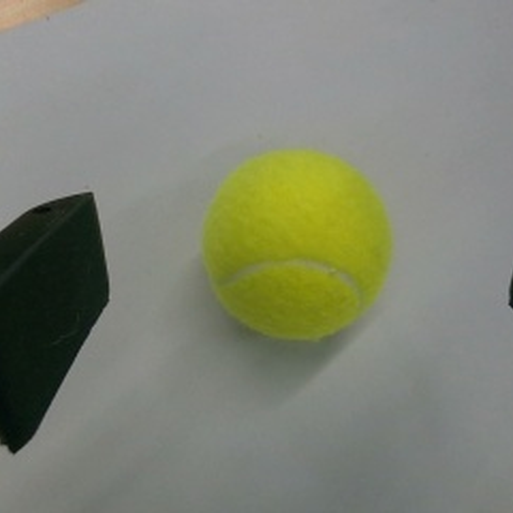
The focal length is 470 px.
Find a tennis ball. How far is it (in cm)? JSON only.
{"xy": [298, 244], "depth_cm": 13.5}
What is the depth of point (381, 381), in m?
0.19
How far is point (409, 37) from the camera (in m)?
0.26
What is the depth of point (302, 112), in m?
0.23
